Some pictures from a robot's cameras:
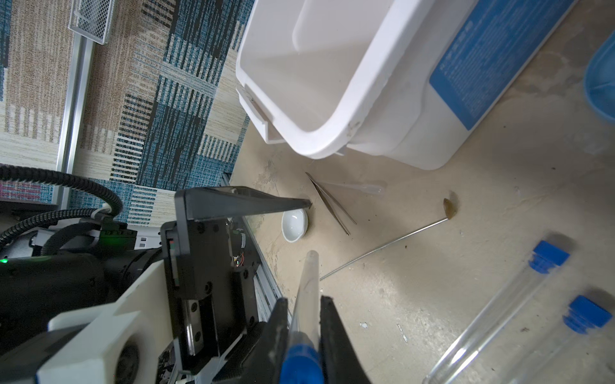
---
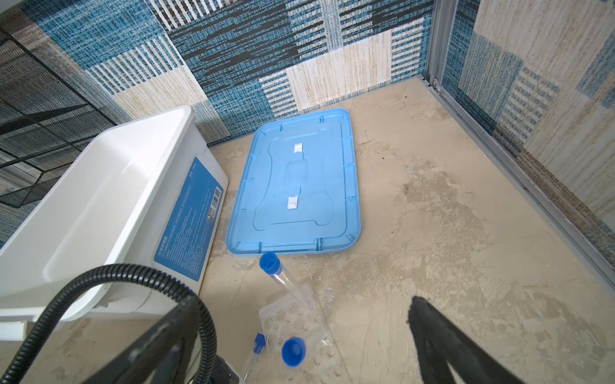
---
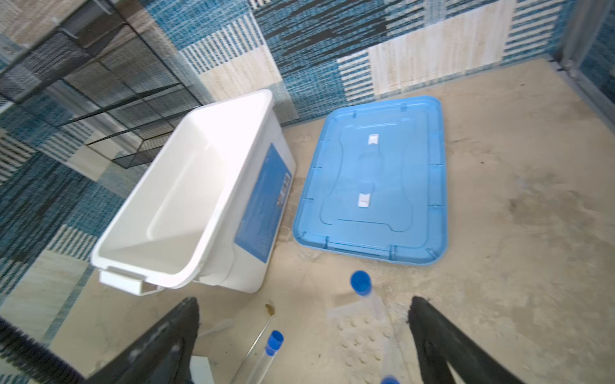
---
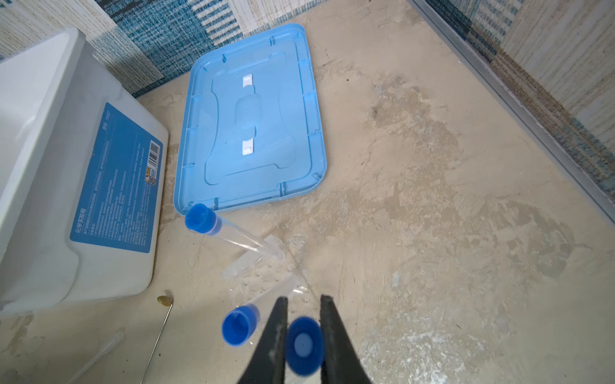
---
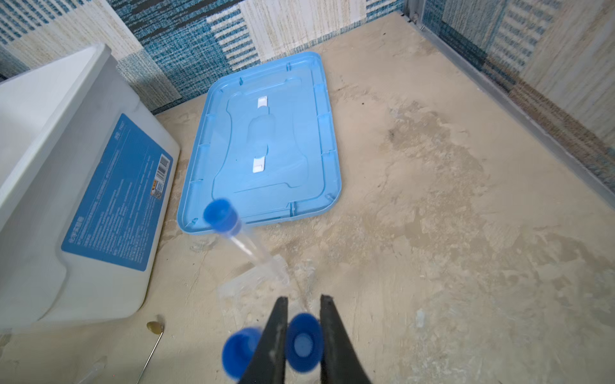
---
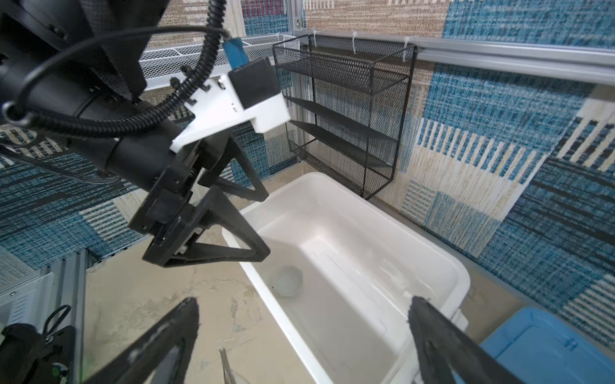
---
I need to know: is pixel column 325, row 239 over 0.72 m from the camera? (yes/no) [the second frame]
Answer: No
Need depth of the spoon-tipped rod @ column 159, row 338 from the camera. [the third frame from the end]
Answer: 0.284 m
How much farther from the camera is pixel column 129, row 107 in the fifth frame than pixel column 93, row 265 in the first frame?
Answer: 0.146 m
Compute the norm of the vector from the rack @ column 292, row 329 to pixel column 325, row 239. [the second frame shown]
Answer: 0.129 m
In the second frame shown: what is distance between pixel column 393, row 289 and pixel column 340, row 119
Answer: 0.359 m
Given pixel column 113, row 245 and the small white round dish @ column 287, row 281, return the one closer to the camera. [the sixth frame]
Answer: The small white round dish @ column 287, row 281
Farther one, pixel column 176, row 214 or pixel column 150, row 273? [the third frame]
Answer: Pixel column 176, row 214
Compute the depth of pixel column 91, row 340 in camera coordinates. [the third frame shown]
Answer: 0.474 m
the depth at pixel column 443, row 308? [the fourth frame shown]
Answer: 0.222 m
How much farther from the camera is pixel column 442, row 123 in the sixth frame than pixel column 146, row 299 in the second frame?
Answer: 0.185 m
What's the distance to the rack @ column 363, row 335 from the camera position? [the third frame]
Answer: 0.289 m
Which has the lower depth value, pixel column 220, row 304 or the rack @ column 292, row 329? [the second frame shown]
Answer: The rack @ column 292, row 329
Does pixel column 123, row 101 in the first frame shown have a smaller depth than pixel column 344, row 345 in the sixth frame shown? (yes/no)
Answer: No
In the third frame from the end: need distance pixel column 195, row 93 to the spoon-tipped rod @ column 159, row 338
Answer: 0.393 m
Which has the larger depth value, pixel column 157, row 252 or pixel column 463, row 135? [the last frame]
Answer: Pixel column 463, row 135
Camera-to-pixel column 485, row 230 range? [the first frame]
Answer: 0.190 m
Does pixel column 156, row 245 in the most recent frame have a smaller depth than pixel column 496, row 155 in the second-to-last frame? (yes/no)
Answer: Yes
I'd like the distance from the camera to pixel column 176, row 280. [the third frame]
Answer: 0.237 m
